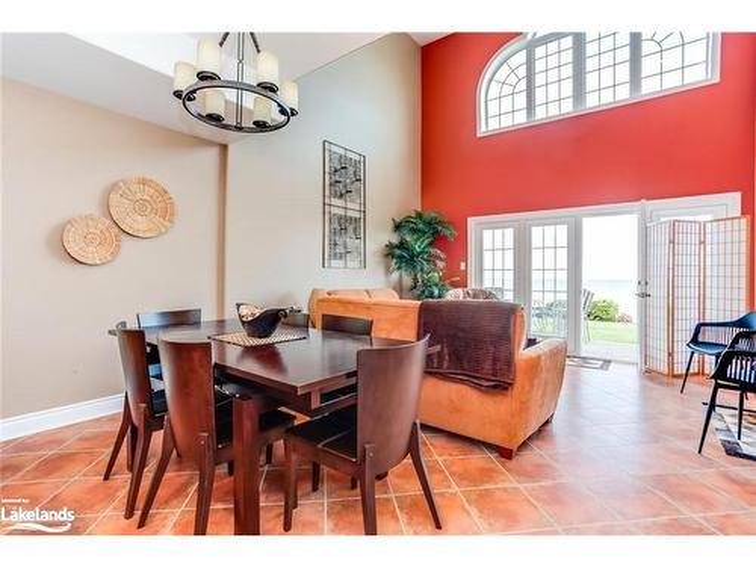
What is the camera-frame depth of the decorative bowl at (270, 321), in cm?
202.3
